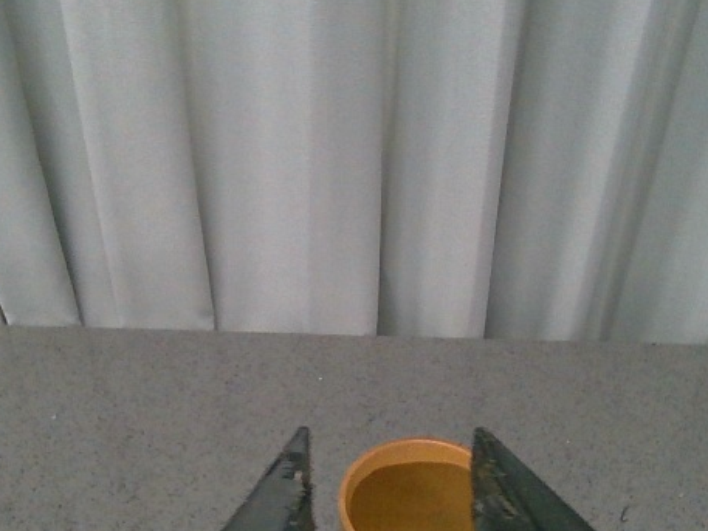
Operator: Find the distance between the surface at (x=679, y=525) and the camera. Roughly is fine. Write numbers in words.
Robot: Forty-three centimetres.
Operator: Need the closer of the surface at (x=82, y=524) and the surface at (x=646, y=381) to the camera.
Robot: The surface at (x=82, y=524).
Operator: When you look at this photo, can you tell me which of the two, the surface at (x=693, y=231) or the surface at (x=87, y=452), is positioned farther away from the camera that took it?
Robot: The surface at (x=693, y=231).
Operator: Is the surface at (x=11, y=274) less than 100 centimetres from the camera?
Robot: Yes.
